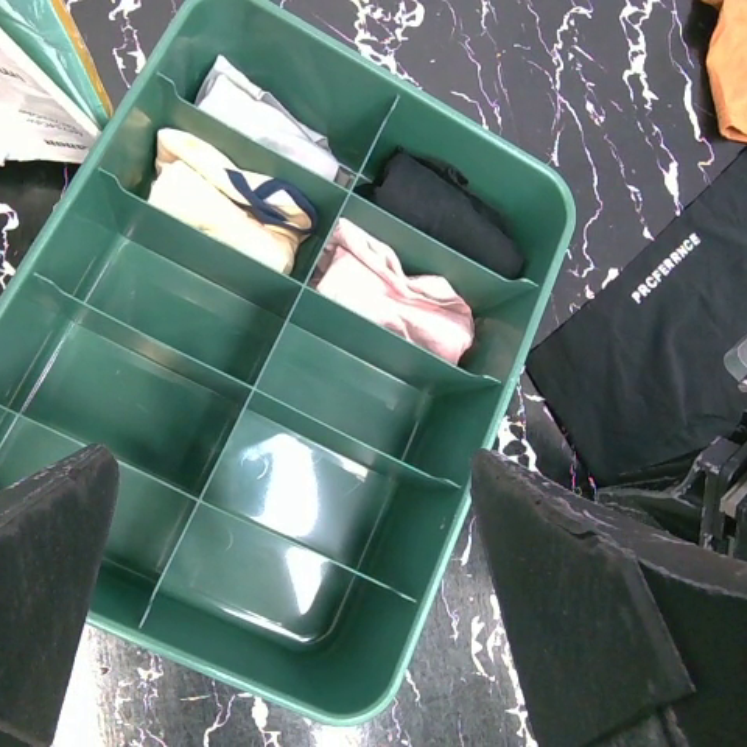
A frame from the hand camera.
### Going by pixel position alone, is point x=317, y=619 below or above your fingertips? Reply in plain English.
In the image, point x=317, y=619 is below the fingertips.

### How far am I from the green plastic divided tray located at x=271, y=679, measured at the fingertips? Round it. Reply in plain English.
The green plastic divided tray located at x=271, y=679 is located 17 centimetres from the end effector's fingertips.

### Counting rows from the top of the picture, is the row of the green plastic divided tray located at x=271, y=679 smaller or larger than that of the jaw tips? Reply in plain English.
The row number is larger for the green plastic divided tray located at x=271, y=679.

